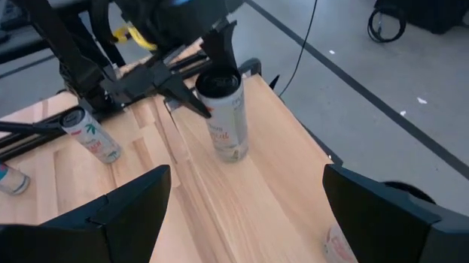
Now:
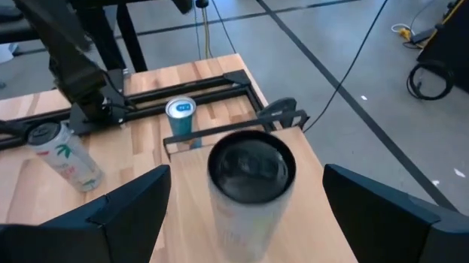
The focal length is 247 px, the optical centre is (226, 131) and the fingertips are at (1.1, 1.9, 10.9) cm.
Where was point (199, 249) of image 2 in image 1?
[205, 163]
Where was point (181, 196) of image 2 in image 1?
[186, 136]
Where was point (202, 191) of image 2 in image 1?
[199, 130]
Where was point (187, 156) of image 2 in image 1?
[183, 111]
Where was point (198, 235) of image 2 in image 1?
[203, 156]
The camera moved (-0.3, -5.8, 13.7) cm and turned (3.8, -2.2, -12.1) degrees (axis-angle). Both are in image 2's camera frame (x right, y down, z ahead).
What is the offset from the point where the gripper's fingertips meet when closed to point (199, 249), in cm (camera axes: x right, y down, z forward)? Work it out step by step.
Same point in image 1: (205, 163)
Lens distortion: small
Without the rotation = (205, 163) rotated by (-3.8, 2.2, 12.1) degrees = (206, 175)
Disparity in y = 175 - 249 = -74 px
Pixels from centre = 175 - 131 = 44 px
Depth = (focal length * move down - pixels from centre * move ahead) / disparity = (247 * (-5.8) - 44 * 13.7) / (-74) = (-1432.6 - 602.8) / (-74) = -2035.4 / (-74) = 27.5 cm
Right of the camera: about -3.0 cm
Down from the camera: about 13.3 cm
From the fingertips = (right, down, depth) - fingertips = (-3.0, 13.3, 27.5) - (1.1, 1.9, 10.9) = (-4.1, 11.4, 16.6) cm
Between the fingers? no
